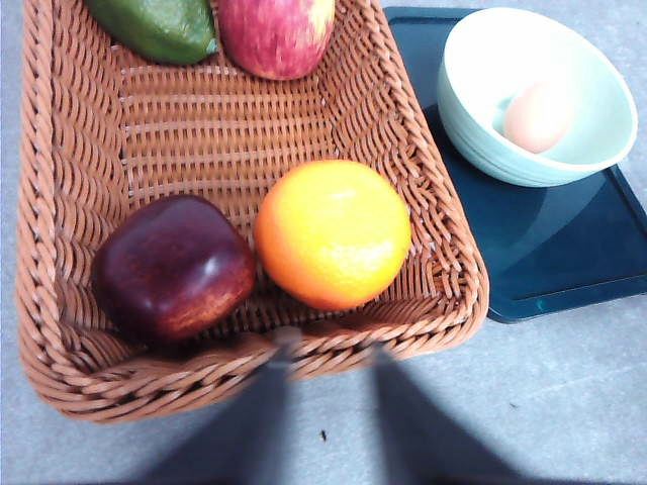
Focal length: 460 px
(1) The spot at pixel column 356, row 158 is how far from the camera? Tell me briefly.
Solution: The spot at pixel column 356, row 158 sits 28.6 centimetres from the camera.
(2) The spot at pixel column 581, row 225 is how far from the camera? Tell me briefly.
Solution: The spot at pixel column 581, row 225 sits 33.2 centimetres from the camera.
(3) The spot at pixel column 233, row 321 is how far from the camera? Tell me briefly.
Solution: The spot at pixel column 233, row 321 sits 23.4 centimetres from the camera.
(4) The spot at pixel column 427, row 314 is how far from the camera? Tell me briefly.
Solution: The spot at pixel column 427, row 314 sits 21.3 centimetres from the camera.
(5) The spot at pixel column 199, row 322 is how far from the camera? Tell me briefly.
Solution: The spot at pixel column 199, row 322 sits 19.0 centimetres from the camera.
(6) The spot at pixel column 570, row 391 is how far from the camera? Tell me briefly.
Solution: The spot at pixel column 570, row 391 sits 27.4 centimetres from the camera.
